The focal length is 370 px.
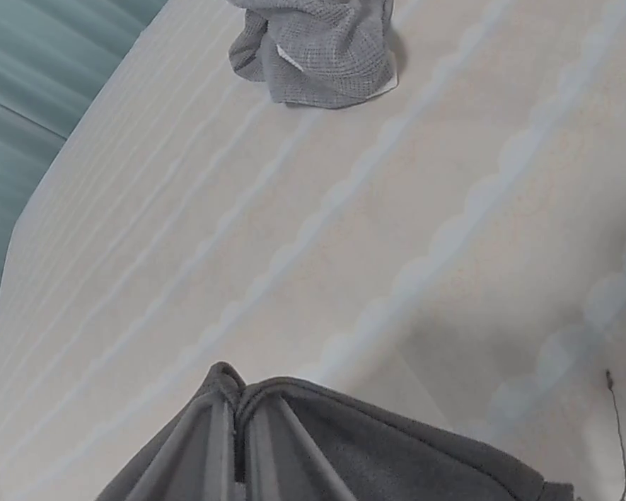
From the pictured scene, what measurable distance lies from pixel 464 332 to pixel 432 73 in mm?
162

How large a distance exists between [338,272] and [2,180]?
1.73m

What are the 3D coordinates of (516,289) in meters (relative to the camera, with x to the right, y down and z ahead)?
(0.093, 0.019, 0.164)

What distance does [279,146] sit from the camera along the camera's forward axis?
0.970 ft

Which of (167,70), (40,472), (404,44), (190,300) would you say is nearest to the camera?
(404,44)

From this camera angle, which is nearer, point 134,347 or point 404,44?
point 404,44

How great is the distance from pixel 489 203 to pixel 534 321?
61mm

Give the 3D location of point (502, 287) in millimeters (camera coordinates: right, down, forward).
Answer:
(89, 18, 168)

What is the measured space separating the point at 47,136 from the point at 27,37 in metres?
0.43

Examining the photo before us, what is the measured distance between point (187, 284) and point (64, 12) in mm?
1311

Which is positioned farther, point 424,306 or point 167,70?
point 167,70

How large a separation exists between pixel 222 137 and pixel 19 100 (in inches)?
52.29

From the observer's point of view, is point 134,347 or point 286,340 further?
point 134,347

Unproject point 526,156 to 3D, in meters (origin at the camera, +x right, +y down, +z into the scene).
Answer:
(0.111, -0.045, 0.178)

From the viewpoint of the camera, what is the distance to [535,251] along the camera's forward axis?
16.4 centimetres

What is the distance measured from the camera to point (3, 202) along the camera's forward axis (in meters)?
1.30

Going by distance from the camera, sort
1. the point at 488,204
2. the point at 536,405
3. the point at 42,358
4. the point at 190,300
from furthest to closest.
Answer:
the point at 42,358
the point at 190,300
the point at 488,204
the point at 536,405

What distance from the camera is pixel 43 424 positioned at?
38.8 centimetres

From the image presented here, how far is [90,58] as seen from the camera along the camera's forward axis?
3.587 ft

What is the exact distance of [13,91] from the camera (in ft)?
3.34

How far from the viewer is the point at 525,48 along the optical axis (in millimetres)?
192

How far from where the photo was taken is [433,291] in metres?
0.19

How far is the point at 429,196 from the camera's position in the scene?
8.05 inches
